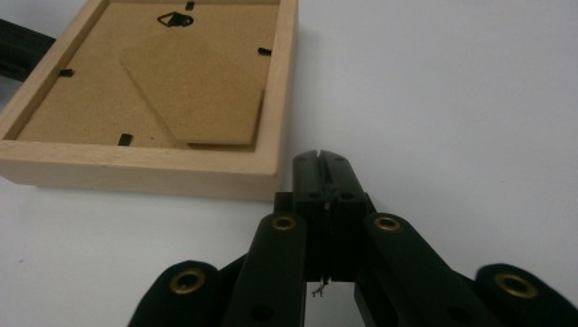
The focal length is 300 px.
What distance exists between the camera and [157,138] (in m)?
0.119

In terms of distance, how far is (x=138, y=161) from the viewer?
11.0cm

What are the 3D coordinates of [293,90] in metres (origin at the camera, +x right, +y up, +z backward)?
(0.003, 0.041, -0.168)

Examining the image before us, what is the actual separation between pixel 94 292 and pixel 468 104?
0.197 metres

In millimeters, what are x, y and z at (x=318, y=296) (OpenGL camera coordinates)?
(11, -47, -105)

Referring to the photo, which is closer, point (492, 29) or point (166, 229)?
point (166, 229)

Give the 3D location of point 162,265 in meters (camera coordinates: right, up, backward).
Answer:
(-0.051, -0.041, -0.120)

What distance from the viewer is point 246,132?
11.6cm

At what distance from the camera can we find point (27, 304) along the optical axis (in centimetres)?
11.3

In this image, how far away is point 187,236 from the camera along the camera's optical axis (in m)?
0.126

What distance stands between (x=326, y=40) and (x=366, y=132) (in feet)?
0.252

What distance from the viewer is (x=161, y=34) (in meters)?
0.151

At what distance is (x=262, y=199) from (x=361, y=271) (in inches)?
2.43

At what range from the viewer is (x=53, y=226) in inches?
5.10

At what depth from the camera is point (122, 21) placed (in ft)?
0.531

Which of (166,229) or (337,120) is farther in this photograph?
(337,120)

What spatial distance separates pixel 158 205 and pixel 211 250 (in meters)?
0.034

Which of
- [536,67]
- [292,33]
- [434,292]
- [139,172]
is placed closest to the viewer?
[434,292]

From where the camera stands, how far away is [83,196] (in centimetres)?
13.7

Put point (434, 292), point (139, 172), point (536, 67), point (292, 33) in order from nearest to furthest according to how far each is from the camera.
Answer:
1. point (434, 292)
2. point (139, 172)
3. point (292, 33)
4. point (536, 67)

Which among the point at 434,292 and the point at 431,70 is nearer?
the point at 434,292
